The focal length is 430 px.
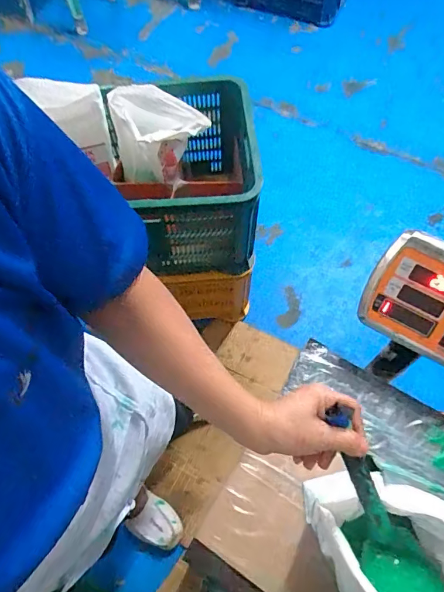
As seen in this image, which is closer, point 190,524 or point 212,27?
point 190,524

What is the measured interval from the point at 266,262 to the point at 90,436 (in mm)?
1124

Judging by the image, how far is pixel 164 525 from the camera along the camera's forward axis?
1078mm

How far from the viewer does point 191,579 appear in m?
1.06

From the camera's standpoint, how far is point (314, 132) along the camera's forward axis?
5.358 ft

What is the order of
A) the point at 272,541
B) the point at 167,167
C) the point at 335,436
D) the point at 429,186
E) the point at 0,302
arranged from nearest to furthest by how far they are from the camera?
the point at 0,302 < the point at 335,436 < the point at 272,541 < the point at 167,167 < the point at 429,186

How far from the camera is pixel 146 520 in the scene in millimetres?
1082

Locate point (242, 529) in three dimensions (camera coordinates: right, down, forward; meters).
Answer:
(0.031, 0.351, 0.645)

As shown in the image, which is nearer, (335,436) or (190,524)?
(335,436)

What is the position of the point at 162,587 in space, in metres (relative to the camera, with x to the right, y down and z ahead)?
(-0.146, 0.714, 1.053)

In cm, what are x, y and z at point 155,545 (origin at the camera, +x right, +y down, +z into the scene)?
(-16.5, 61.8, 106.1)

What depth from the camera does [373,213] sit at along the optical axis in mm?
1572

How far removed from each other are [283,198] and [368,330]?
56.4cm

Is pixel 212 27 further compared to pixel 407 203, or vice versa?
pixel 212 27

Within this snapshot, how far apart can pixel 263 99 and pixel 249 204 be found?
3.912 ft

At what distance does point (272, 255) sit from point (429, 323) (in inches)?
32.46

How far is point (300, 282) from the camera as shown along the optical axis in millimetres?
1408

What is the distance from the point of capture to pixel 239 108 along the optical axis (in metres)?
1.01

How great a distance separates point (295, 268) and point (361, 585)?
107.8 cm

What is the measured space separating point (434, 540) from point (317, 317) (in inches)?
36.44

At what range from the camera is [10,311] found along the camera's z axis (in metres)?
0.23

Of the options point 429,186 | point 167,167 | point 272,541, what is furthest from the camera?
point 429,186

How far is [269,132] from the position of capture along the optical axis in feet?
5.28
